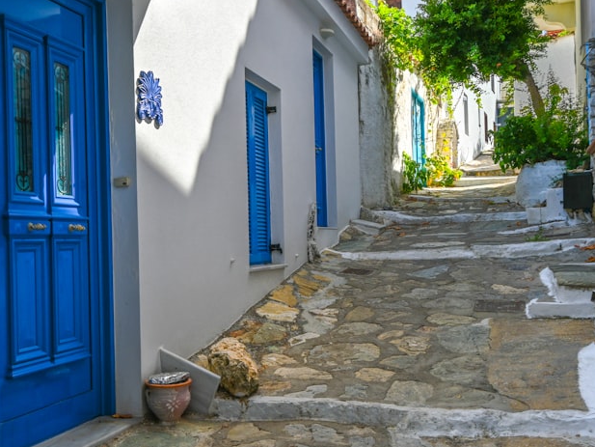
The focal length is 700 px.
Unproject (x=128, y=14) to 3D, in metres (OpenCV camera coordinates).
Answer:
(-0.98, -1.21, 4.06)

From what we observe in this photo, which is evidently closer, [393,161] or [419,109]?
[393,161]

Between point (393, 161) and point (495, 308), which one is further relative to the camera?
point (393, 161)

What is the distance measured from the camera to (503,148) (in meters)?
10.0

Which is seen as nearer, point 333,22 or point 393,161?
point 333,22

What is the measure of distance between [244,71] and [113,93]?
1994mm

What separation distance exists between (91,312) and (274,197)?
297cm

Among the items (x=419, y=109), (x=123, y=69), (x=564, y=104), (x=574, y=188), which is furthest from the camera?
(x=419, y=109)

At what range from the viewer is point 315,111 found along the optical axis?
838cm

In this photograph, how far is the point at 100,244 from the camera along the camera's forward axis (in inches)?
157

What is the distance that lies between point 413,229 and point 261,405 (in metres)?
5.78

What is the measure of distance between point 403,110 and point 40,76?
33.5ft

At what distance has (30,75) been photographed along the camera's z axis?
3.53 metres

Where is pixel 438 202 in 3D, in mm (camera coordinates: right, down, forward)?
(2478, -373, 12349)

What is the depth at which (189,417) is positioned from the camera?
13.4 ft

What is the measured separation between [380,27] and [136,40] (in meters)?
8.05

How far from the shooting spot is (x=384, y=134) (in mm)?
11661

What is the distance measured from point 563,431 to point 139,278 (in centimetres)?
240

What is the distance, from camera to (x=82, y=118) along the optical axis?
392 centimetres

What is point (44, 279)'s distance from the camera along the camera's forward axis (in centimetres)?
354

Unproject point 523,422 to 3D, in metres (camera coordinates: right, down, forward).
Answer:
(1.14, 1.00, 3.52)

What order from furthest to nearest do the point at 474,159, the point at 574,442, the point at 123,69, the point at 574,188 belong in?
1. the point at 474,159
2. the point at 574,188
3. the point at 123,69
4. the point at 574,442

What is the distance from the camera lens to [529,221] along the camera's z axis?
8743 mm
